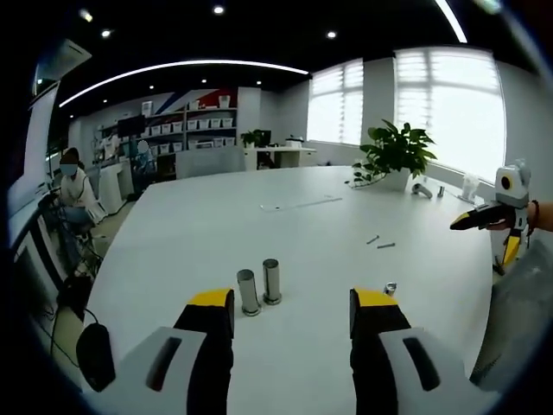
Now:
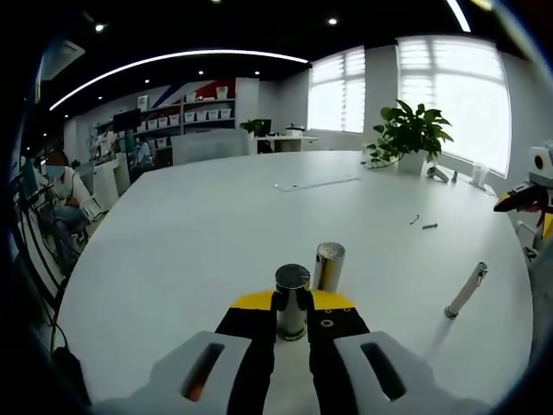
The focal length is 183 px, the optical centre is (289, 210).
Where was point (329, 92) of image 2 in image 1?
[328, 104]
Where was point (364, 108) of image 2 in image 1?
[361, 120]
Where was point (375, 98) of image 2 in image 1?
[372, 110]
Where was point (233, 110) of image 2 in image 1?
[235, 119]
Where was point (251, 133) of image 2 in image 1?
[252, 144]
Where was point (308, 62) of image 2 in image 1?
[309, 73]
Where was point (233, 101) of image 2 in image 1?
[235, 110]
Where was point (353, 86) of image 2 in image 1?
[352, 99]
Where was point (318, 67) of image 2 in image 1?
[318, 78]
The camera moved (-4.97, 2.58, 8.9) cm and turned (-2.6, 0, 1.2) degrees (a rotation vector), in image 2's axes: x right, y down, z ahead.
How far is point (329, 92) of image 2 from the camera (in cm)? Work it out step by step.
Match in image 1: (328, 104)
Lens distortion: too large to triangulate
Estimated depth ≈ 317.0 cm
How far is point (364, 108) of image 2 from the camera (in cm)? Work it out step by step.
Match in image 1: (361, 120)
Lens distortion: too large to triangulate
Estimated depth ≈ 251.0 cm
